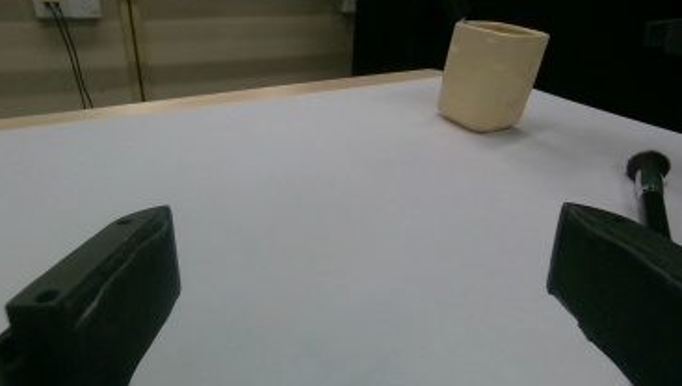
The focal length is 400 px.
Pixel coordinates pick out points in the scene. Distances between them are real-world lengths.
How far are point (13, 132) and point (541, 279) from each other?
443mm

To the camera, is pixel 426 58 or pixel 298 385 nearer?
pixel 298 385

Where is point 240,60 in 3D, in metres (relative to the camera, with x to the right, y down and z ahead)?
(-0.402, -0.531, 1.597)

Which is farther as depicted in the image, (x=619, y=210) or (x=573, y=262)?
(x=619, y=210)

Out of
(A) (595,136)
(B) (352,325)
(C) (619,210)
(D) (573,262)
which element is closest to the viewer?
(D) (573,262)

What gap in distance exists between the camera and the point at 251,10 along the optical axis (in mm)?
1523

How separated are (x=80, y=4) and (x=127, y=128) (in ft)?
3.628

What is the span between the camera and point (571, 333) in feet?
0.734

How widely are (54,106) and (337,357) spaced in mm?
1453

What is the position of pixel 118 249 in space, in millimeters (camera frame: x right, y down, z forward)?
(-40, 10, 70)

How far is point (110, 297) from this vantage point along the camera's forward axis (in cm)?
6.4

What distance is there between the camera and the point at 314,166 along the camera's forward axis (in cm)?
35.7

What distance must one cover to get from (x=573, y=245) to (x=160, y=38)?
156.3 cm

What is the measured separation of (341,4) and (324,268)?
5.674ft

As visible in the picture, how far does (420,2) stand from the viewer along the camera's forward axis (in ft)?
4.228

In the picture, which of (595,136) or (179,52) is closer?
(595,136)

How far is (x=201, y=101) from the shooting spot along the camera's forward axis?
0.520 m

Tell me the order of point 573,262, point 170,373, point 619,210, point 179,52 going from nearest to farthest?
1. point 573,262
2. point 170,373
3. point 619,210
4. point 179,52

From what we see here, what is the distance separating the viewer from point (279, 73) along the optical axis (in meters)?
1.727

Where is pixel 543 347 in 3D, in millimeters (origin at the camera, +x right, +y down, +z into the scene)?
(105, 81, 213)

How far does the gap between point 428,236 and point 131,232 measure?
0.234 metres

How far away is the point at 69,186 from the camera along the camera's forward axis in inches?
11.32

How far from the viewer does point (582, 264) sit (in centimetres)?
8.5
